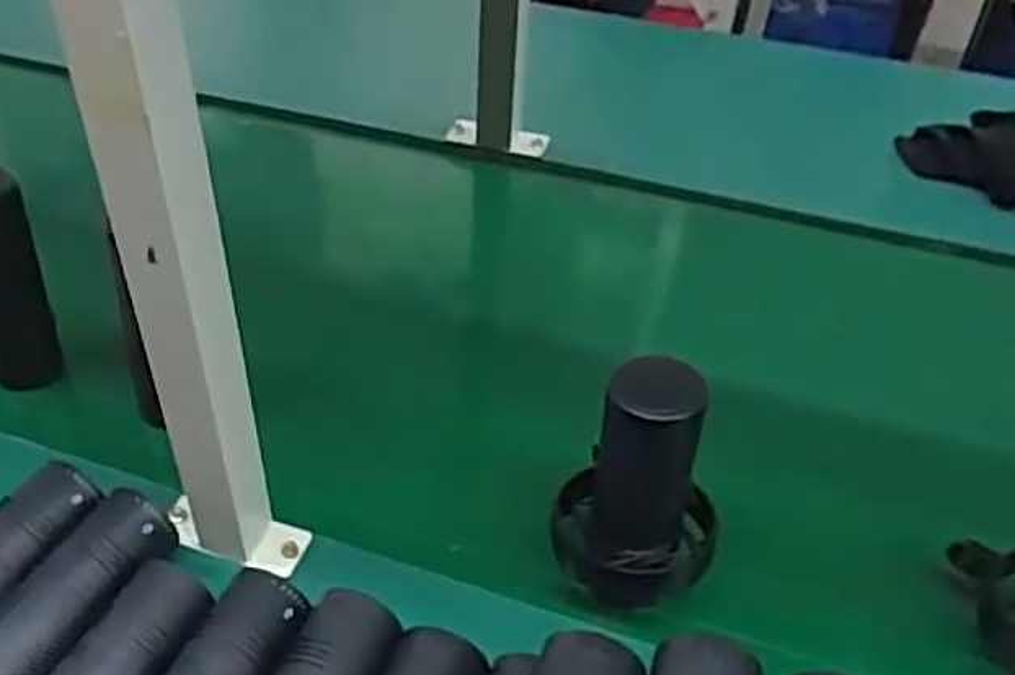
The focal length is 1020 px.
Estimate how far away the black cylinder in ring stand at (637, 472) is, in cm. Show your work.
Opposite edges: (625, 360), (641, 607)
True size ≈ 14.6 cm
Size in the image = √((641 - 625)² + (607 - 360)²) = 248 px
Distance from the camera = focal length · true size / size in the image = 1020 · 14.6 / 248 = 60.0 cm
